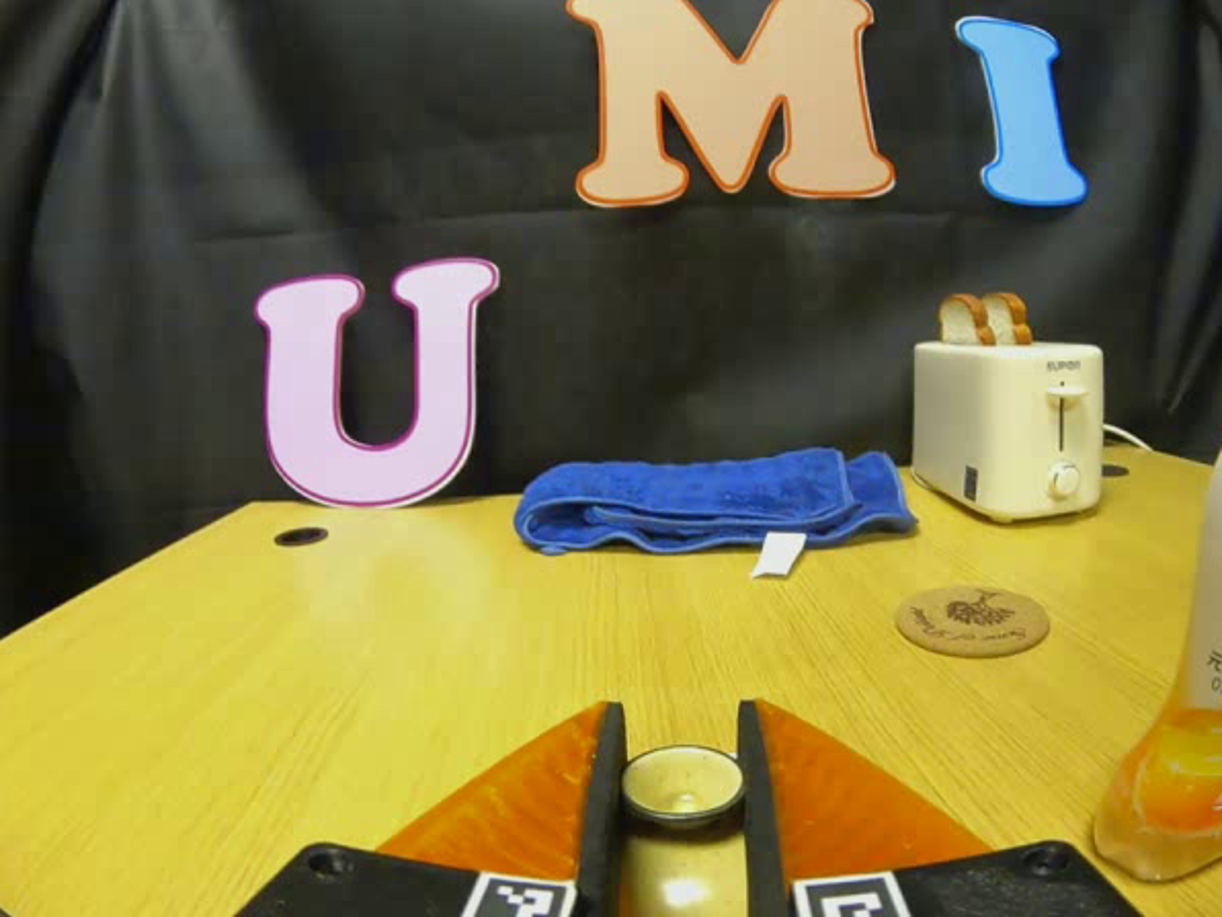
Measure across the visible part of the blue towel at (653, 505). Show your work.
Real size ≈ 34.2 cm
Opposite edges: (514, 514), (901, 491)
Size in the image = √((901 - 514)² + (514 - 491)²) = 388 px
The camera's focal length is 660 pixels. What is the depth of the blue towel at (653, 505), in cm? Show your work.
Depth = focal length · real size / size in the image = 660 · 34.2 / 388 = 58.2 cm
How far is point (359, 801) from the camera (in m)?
0.184
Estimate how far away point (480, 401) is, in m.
0.677
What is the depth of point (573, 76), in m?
0.628
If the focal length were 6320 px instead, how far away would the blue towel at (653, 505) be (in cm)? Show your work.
Depth = focal length · real size / size in the image = 6320 · 34.2 / 388 = 557.1 cm
